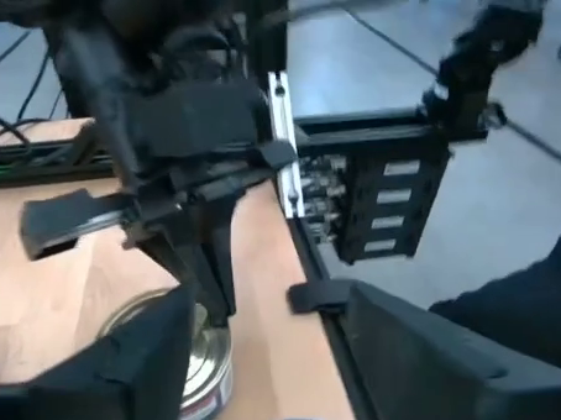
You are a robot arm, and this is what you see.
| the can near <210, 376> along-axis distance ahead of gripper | 10 cm |
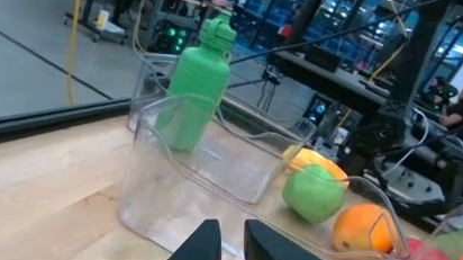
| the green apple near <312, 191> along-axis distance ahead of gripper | 34 cm |
